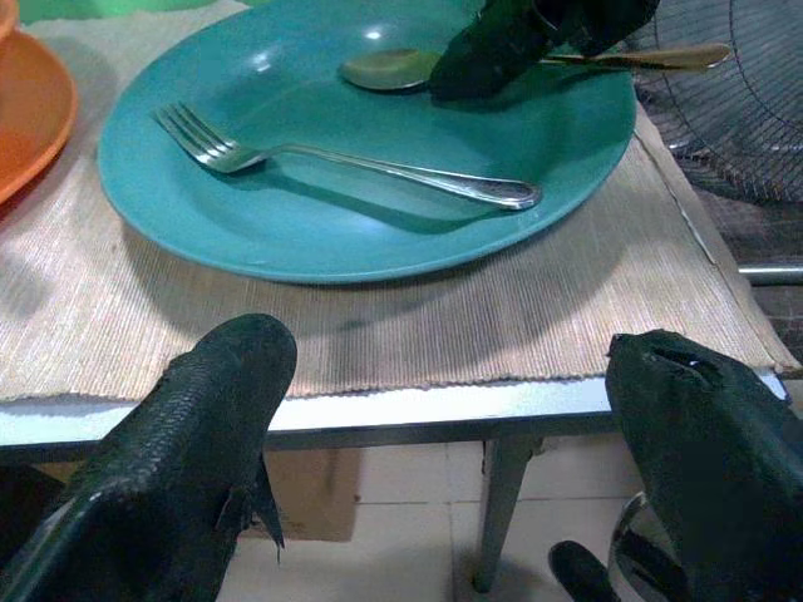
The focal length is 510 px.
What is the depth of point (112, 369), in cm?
17.7
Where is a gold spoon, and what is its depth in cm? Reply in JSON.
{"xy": [405, 68], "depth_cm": 26.4}
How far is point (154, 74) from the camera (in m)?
0.247
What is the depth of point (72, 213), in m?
0.228
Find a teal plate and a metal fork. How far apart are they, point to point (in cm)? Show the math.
Teal plate: pixel (310, 220), depth ~ 20.8 cm
Metal fork: pixel (210, 147), depth ~ 23.2 cm
Offset in the image plane ~ 6.3 cm
Depth offset = 23.2 - 20.8 = 2.4 cm
Distance = sqrt(offset in the image plane**2 + depth offset**2) = sqrt(6.3**2 + 2.4**2) = 6.7 cm
